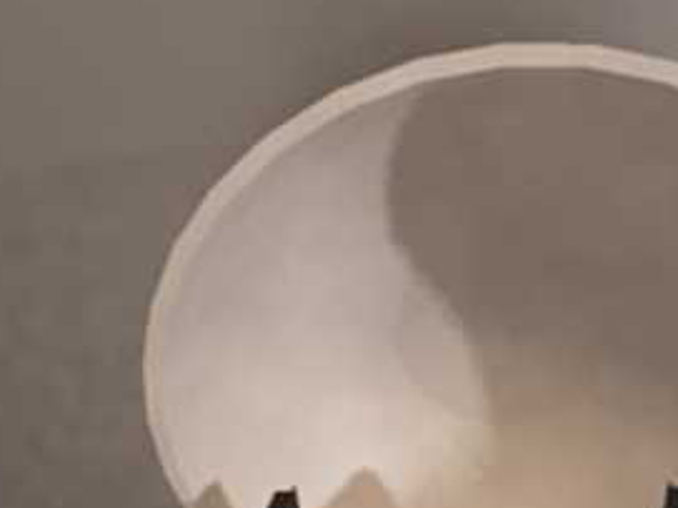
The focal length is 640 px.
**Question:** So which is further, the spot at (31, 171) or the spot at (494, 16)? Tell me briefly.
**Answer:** The spot at (31, 171).

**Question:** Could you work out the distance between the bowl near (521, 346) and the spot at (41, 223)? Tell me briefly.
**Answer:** Close to 12.1 cm.

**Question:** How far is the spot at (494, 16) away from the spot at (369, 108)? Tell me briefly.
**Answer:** I'd say 5.0 cm.

